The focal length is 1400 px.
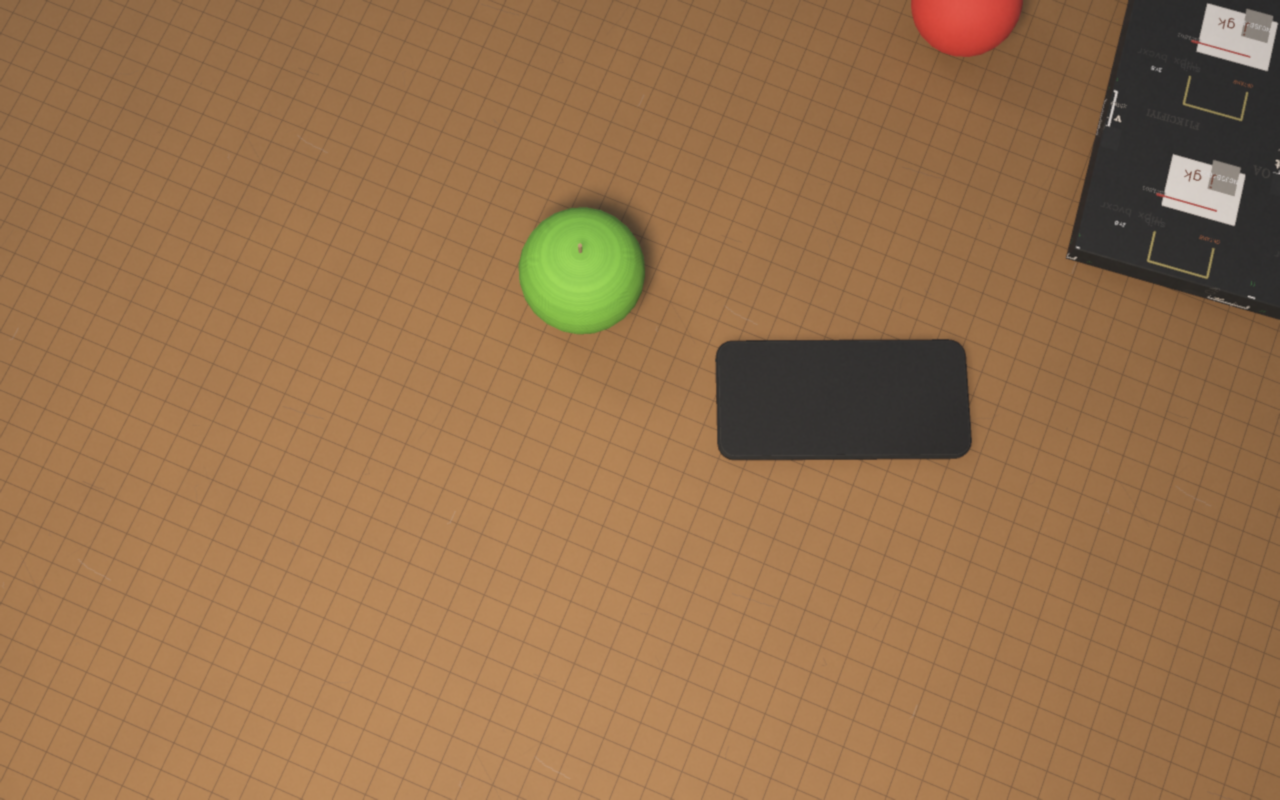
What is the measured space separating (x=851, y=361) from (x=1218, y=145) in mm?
282

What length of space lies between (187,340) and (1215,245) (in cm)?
65.8

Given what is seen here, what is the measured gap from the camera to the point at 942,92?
938mm

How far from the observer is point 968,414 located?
34.50 inches

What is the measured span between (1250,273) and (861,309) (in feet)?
0.809

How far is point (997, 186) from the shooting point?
922 millimetres

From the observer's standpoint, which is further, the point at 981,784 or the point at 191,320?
the point at 191,320

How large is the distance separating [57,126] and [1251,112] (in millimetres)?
785

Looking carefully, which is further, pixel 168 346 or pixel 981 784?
pixel 168 346

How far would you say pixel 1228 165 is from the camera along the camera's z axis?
2.973 feet

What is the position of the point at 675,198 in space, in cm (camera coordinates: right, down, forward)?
(2.3, -13.2, 91.7)

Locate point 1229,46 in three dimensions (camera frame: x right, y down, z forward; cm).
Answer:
(39.1, -23.4, 92.7)

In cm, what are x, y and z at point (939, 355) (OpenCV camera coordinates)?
(19.0, -2.8, 88.5)

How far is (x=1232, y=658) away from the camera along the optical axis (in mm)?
850

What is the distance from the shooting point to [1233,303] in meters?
0.899

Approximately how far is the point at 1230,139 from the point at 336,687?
0.666 meters

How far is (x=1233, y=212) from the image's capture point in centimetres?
89.8

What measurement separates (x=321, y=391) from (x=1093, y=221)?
50.4 cm

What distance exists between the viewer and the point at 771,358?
0.883 metres

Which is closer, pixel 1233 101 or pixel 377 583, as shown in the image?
pixel 377 583

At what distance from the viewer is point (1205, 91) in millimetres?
918
